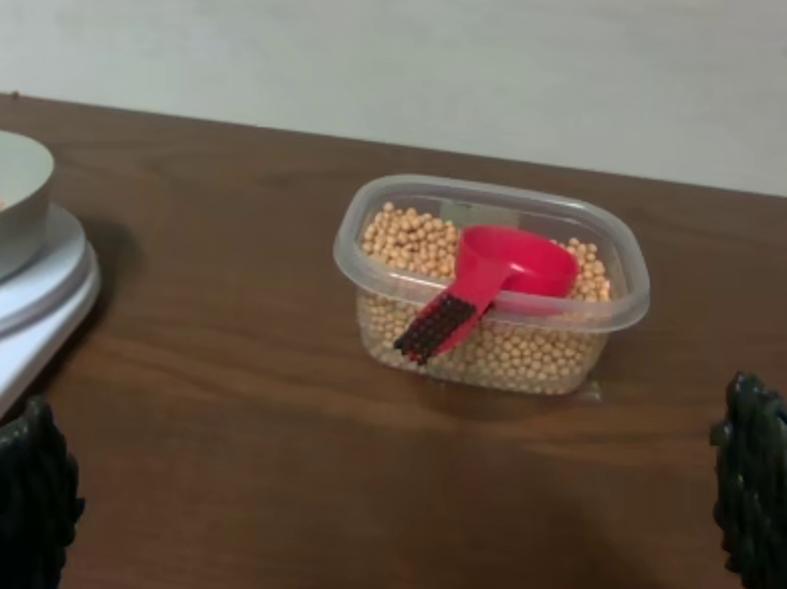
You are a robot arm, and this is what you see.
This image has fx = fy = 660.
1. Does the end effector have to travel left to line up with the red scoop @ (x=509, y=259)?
No
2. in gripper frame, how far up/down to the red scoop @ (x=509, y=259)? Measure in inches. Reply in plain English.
The up/down move of the end effector in its own frame that lines it up with the red scoop @ (x=509, y=259) is 3.4 in down.
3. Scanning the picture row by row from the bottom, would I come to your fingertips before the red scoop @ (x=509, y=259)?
Yes.
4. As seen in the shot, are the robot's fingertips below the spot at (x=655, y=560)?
No.
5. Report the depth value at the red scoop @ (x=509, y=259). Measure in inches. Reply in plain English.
From the lens, the red scoop @ (x=509, y=259) is about 13.5 in away.
